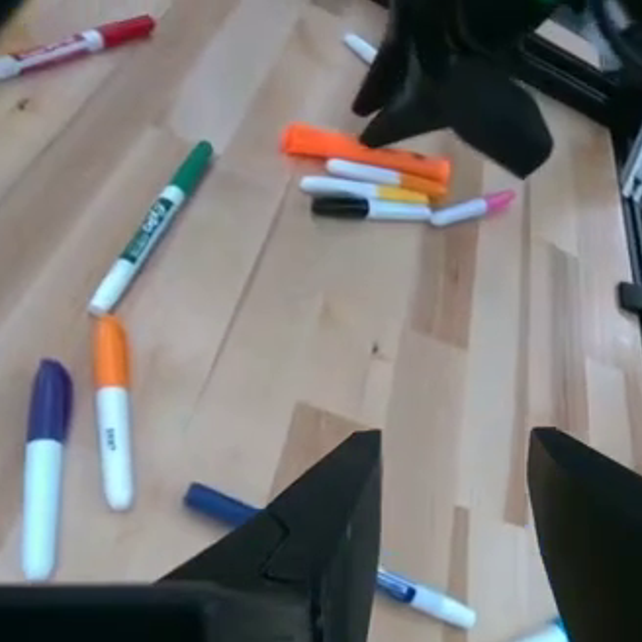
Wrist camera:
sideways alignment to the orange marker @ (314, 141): Left: 7.0 centimetres
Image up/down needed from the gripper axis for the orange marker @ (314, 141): Up
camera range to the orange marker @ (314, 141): 41.4 centimetres
